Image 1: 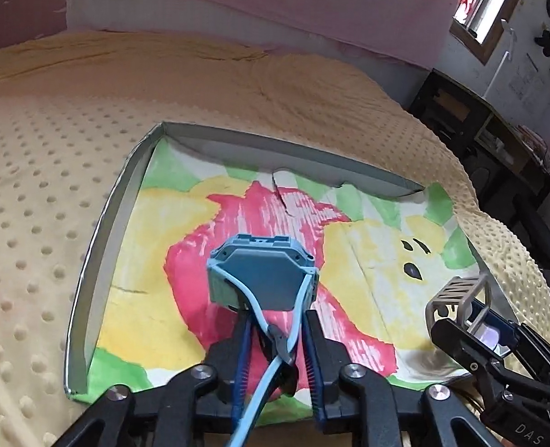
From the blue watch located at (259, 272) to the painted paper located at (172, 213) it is 103 mm.
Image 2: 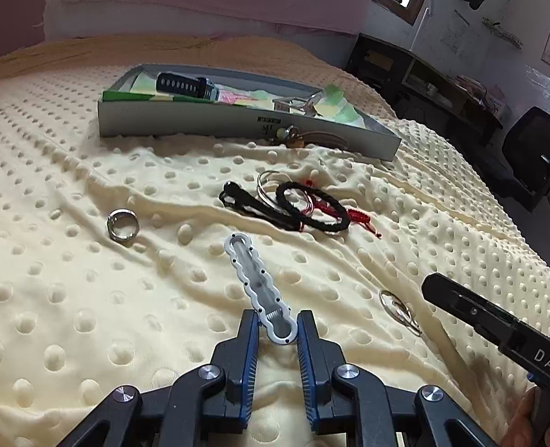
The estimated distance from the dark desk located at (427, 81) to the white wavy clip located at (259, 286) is 1393 mm.
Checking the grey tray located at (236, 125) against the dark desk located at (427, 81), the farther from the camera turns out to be the dark desk.
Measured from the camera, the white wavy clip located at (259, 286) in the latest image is 124 mm away.
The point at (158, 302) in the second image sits 117 mm from the camera.
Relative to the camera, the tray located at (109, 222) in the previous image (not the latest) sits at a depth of 148 mm.
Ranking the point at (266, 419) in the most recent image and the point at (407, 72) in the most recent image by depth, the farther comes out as the point at (407, 72) in the most recent image.
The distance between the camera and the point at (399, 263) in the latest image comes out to 193 mm.
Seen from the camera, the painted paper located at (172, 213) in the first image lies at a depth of 201 mm.
